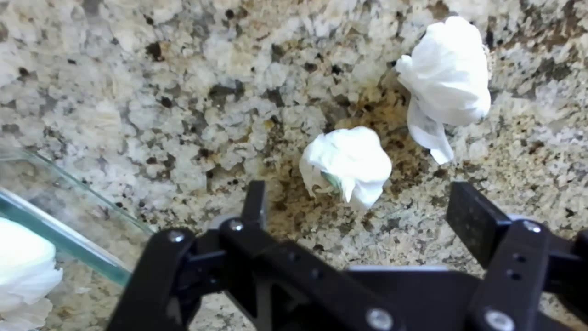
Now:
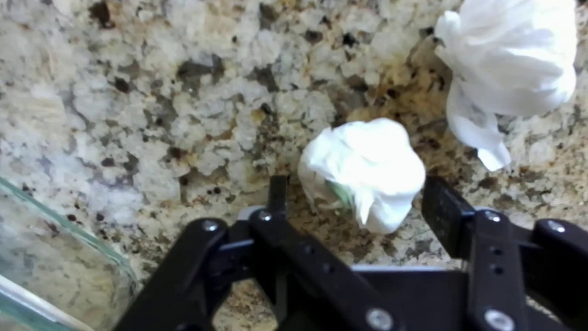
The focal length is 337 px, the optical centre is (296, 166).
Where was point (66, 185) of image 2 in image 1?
[117, 179]
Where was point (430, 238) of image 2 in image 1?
[399, 217]
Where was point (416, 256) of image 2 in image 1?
[388, 231]
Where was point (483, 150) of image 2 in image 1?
[434, 149]
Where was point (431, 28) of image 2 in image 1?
[394, 62]
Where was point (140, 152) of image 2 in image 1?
[177, 152]
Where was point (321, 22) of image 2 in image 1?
[316, 57]
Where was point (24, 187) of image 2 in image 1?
[83, 181]
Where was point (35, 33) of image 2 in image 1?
[103, 64]
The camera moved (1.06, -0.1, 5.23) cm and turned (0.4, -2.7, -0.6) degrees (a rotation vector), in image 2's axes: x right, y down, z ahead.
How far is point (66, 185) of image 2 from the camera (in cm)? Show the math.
In image 1: (117, 179)
Lens distortion: small
With the camera's turn undone = (117, 179) rotated by (-0.4, 2.7, 0.6) degrees = (137, 179)
Disparity in x = 137 - 66 = 71 px
Pixels from centre = 137 - 296 = -159 px
Depth = (focal length · move right - pixels from centre · move ahead) / disparity = (337 · 1.06 - (-159) · 5.23) / 71 = (357.22 - (-831.57)) / 71 = 1188.79 / 71 = 16.7 cm
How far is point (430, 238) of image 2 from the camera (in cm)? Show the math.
In image 1: (399, 217)
Lens distortion: small
With the camera's turn undone = (399, 217) rotated by (-0.4, 2.7, 0.6) degrees = (416, 221)
Disparity in y = 221 - 238 = -17 px
Pixels from centre = 221 - 166 = 55 px
Depth = (focal length · move down - pixels from centre · move ahead) / disparity = (337 · (-0.1) - 55 · 5.23) / (-17) = (-33.7 - 287.65) / (-17) = -321.35 / (-17) = 18.9 cm
